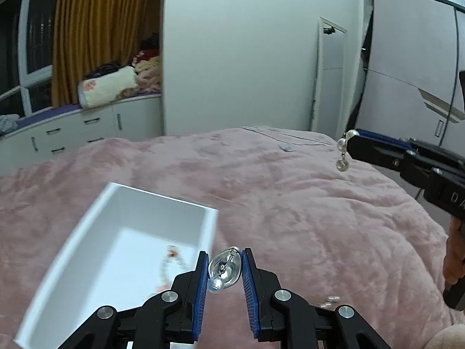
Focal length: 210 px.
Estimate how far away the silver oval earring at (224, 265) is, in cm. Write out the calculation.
True size: about 2.3 cm
Opposite edges: (223, 289), (226, 249)
Apparent size = sqrt((226 - 223)^2 + (289 - 249)^2) = 40 px
Distance = focal length * true size / apparent size = 210 * 2.3 / 40 = 12.1 cm
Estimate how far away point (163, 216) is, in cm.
34.9
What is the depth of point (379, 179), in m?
0.608
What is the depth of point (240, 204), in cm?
49.8
